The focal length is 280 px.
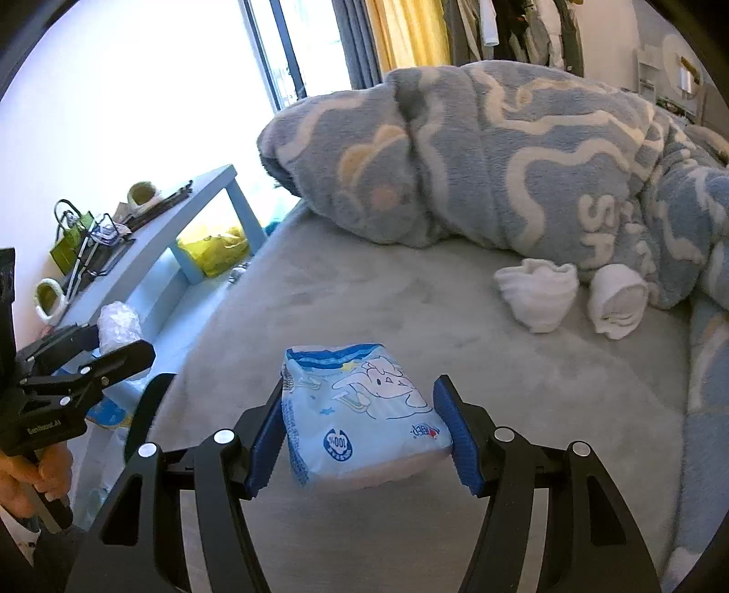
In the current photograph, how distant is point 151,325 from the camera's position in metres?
0.935

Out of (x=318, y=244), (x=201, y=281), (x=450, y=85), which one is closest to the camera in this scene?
(x=450, y=85)

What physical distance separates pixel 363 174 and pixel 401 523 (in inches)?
9.73

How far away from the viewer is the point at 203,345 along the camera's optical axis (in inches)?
8.90

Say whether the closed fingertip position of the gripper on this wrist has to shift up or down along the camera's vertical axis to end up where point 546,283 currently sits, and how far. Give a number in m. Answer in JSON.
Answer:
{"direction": "up", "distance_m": 0.055}

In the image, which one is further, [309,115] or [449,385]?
[309,115]

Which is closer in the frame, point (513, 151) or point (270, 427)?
point (270, 427)

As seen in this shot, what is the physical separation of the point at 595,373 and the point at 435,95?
275 mm

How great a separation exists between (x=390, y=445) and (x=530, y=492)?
4.9 cm

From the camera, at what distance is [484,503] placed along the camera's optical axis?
11.3cm

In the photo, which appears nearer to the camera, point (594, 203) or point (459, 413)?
point (459, 413)

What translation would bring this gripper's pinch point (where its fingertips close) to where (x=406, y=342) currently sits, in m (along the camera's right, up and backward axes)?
(0.030, 0.012, -0.072)

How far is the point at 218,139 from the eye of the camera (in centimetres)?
125.3

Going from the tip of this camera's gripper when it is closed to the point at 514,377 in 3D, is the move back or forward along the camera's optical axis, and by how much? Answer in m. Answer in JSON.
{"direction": "forward", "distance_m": 0.039}

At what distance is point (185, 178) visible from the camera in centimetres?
107.3

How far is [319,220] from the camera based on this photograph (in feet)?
1.105

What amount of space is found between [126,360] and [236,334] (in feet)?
0.373

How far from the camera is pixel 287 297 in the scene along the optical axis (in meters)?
0.247

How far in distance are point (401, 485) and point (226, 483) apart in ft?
0.352

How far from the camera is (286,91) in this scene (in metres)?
1.687

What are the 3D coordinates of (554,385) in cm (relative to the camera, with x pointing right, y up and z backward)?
(13.1, -5.3, -15.6)

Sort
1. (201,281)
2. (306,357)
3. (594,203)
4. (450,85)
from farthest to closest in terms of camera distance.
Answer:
(201,281), (450,85), (594,203), (306,357)

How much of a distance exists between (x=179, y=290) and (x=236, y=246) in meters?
0.345

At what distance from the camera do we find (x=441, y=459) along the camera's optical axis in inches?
3.45

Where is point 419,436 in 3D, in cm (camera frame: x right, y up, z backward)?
(1.9, -4.4, -8.9)

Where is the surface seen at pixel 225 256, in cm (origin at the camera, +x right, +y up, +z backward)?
(-60.5, 22.7, -110.8)

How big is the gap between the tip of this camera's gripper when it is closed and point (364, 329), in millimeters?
86
